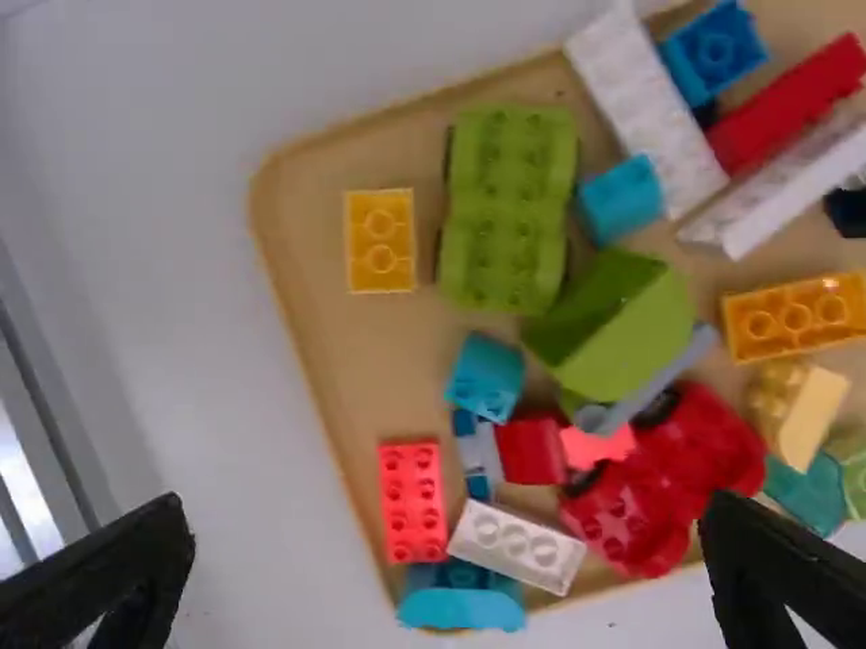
Knock the longer orange block at (796,315) into the small yellow-orange block at (380,241): which way does the small yellow-orange block at (380,241) go on camera, right or left?
left
To come at the longer orange block at (796,315) from its side facing the gripper, should you approach it from its right or left, in the camera's view?
left
